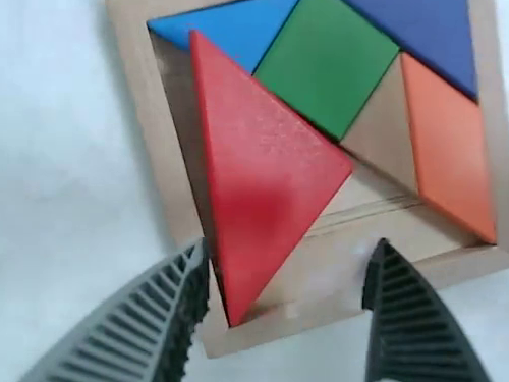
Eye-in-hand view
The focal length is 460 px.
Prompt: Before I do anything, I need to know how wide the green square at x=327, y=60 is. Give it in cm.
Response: 3.2 centimeters

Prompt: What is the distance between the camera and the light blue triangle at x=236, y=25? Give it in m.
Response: 0.129 meters

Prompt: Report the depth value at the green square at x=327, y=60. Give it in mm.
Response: 133 millimeters

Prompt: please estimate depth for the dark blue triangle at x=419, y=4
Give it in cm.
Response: 13.1 centimeters

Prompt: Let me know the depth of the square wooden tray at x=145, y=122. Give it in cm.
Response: 13.5 centimeters

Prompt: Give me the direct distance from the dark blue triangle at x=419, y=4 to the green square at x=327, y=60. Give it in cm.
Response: 3.0 centimeters

